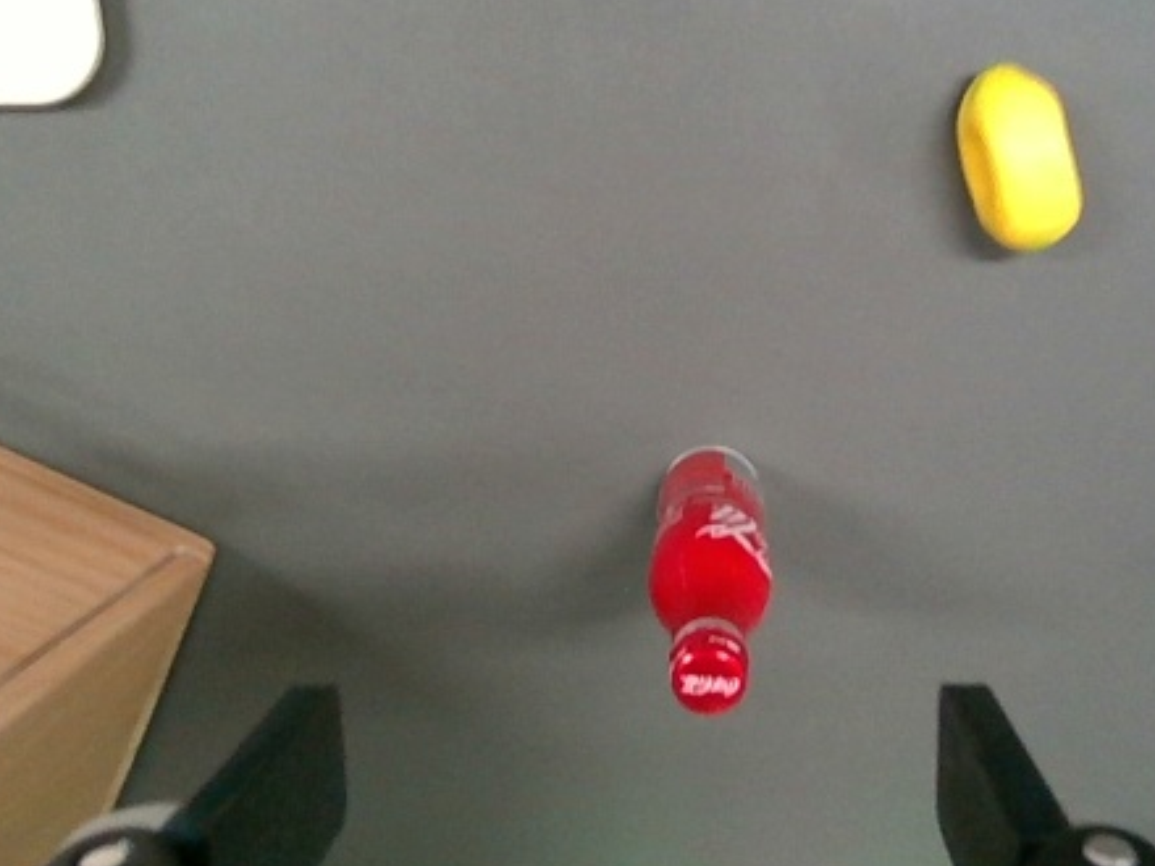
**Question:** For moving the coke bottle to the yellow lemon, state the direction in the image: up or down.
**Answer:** Up.

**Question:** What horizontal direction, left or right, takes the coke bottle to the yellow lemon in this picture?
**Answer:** Right.

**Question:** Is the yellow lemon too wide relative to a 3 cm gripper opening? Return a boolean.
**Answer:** True

